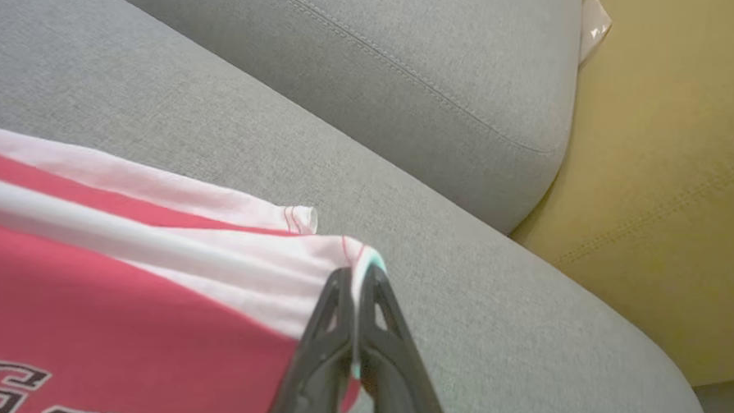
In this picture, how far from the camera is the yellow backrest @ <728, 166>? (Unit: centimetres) 33.3 cm
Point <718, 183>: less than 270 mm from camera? no
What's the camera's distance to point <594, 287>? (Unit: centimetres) 43.6 cm
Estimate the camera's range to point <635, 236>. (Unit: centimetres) 39.5 cm
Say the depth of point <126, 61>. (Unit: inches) 9.5 in
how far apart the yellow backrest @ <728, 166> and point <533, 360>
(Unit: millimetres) 245 mm
